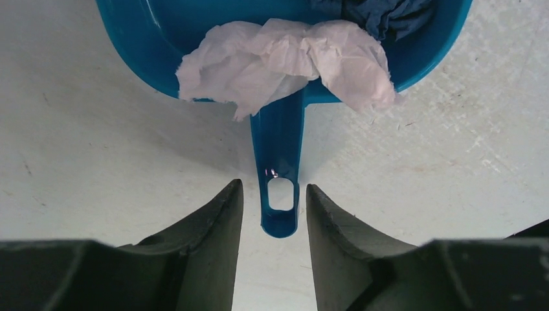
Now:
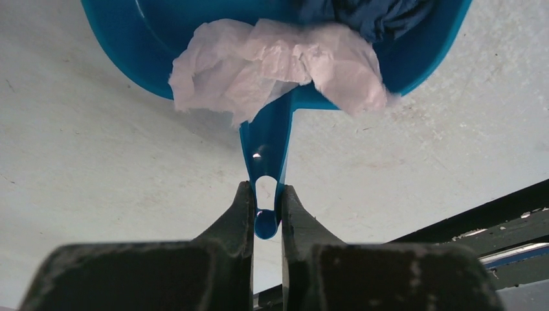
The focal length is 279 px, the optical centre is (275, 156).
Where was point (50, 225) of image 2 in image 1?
hidden
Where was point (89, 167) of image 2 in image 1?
[115, 185]
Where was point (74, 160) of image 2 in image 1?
[102, 177]
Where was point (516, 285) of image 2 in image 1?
out of view
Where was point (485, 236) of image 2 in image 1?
out of view
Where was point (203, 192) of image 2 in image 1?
hidden
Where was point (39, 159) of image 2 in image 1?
[69, 178]
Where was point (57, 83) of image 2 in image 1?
[88, 93]
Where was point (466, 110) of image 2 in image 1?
[528, 93]
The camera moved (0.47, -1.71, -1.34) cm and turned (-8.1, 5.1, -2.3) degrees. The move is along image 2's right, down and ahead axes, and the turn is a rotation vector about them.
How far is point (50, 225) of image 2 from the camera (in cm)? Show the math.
Same point in image 1: hidden, so can't triangulate
Depth ≈ 22.9 cm
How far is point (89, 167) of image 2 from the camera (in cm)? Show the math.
Same point in image 1: (115, 185)
Lens distortion: small
Without the rotation = (115, 185) rotated by (8.1, -5.1, 2.3) degrees = (80, 139)
Disparity in y = 139 - 167 = -28 px
Pixels from centre = 139 - 156 = -17 px
Depth = (focal length · move down - pixels from centre · move ahead) / disparity = (279 · (-1.71) - (-17) · (-1.34)) / (-28) = (-477.09 - 22.78) / (-28) = -499.87 / (-28) = 17.9 cm
